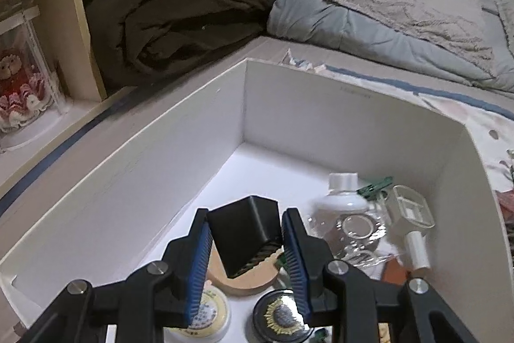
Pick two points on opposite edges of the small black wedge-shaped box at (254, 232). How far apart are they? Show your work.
Actual span ≈ 2.8 cm
Opposite edges: (216, 246), (280, 223)
Span in pixels = √((280 − 216)² + (246 − 223)²) = 68 px
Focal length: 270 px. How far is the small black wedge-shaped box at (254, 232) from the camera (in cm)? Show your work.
Depth = focal length × actual span ÷ span in pixels = 270 × 2.8 ÷ 68 = 11.1 cm
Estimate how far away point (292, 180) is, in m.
0.31
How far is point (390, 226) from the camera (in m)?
0.24
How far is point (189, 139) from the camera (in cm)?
23.9
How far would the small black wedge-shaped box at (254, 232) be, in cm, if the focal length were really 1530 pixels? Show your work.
Depth = focal length × actual span ÷ span in pixels = 1530 × 2.8 ÷ 68 = 63.0 cm
